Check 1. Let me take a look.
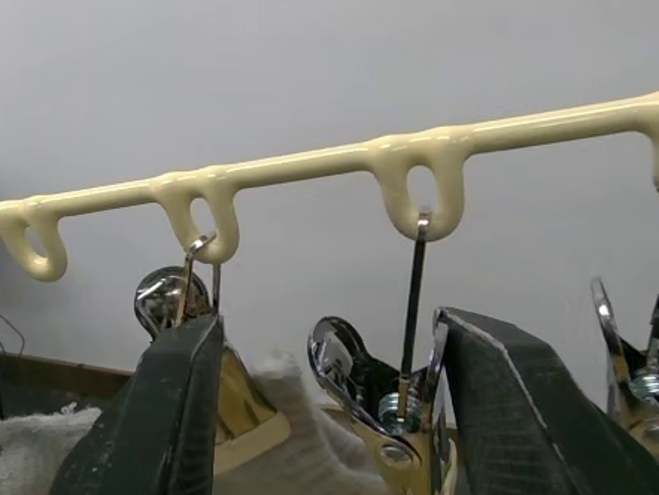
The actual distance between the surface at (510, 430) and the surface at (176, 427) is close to 4 centimeters.
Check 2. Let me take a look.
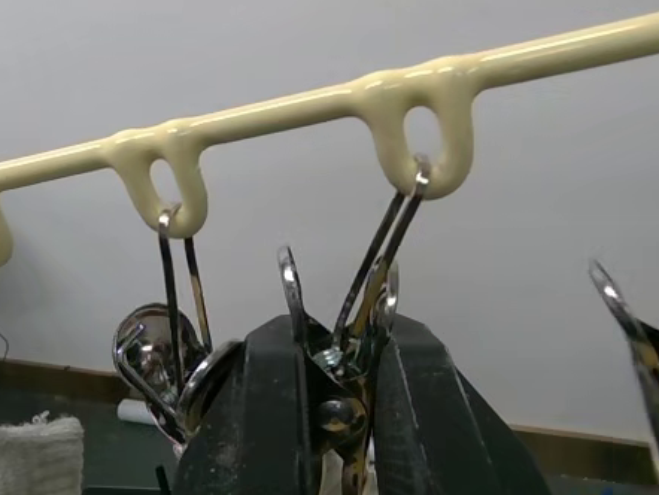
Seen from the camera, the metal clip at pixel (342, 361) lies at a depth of 9 centimeters.
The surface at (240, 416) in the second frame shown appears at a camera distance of 7 centimeters.
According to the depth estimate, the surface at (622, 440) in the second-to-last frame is 7 centimeters from the camera.
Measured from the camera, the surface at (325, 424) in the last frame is 9 centimeters away.
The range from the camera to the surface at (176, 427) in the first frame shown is 7 centimeters.
